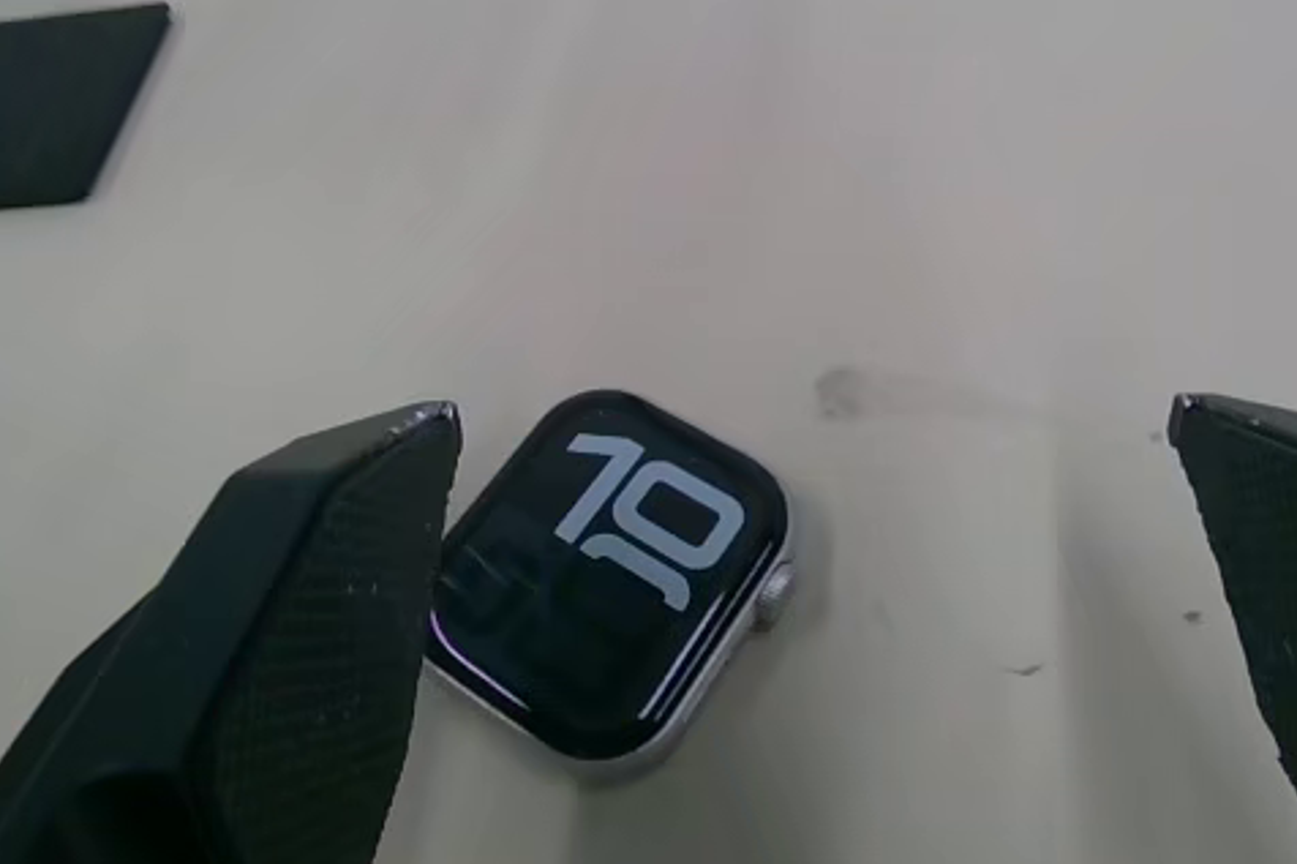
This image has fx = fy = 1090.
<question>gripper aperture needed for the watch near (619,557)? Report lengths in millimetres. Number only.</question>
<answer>34</answer>
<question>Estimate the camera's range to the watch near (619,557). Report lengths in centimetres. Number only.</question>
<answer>12.0</answer>
